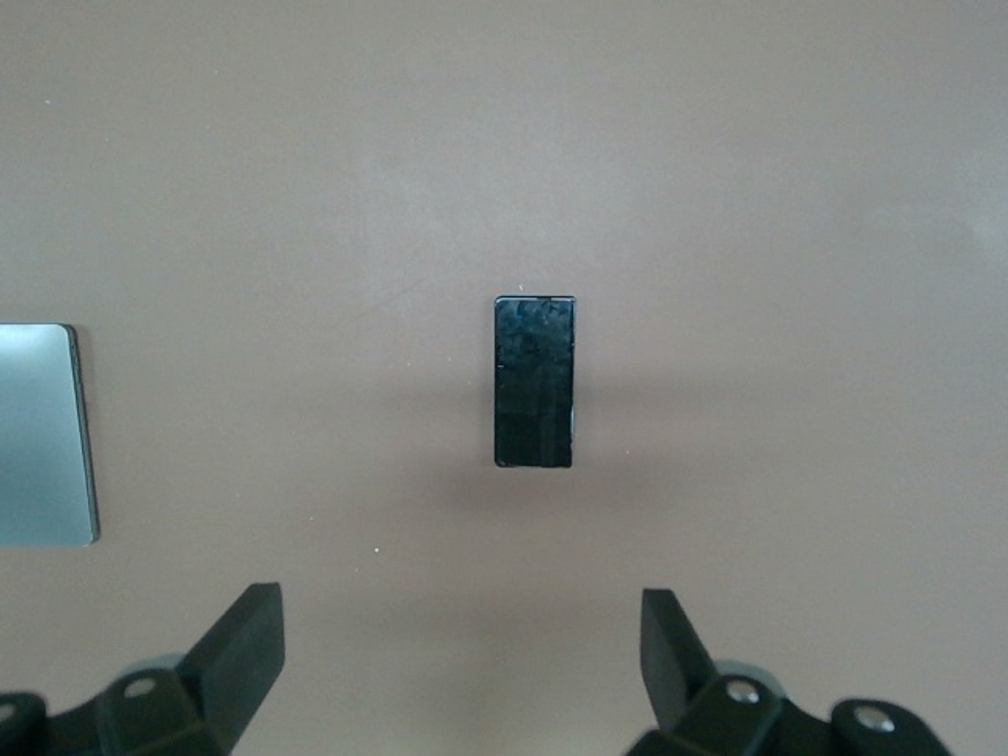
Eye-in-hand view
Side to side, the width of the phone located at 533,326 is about seven centimetres.
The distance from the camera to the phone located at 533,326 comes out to fifty-five centimetres.
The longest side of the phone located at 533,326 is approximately sixteen centimetres.
